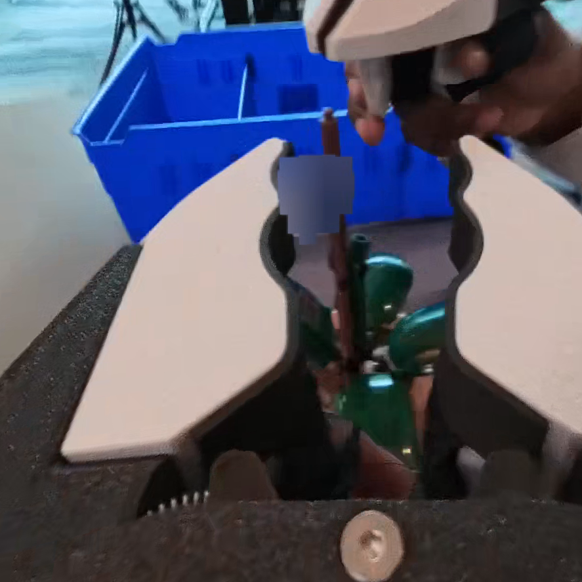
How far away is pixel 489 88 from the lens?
8.10 inches

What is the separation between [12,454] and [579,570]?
0.204ft

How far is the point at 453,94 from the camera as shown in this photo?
20.1 cm

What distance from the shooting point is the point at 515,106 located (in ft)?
0.707

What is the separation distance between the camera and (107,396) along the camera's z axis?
0.077 meters

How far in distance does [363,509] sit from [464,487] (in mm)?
190

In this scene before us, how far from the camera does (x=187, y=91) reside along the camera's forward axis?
51.3cm

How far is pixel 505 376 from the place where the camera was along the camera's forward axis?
0.229 ft

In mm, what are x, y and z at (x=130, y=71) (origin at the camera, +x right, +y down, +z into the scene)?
(-133, -188, 439)

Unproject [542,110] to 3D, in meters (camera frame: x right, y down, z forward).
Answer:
(0.118, -0.085, 0.222)

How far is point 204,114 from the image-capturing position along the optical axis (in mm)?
529

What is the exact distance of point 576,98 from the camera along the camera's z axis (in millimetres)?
221

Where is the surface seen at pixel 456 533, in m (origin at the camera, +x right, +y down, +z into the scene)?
(0.016, 0.022, 0.055)

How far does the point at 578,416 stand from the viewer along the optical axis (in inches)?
2.54
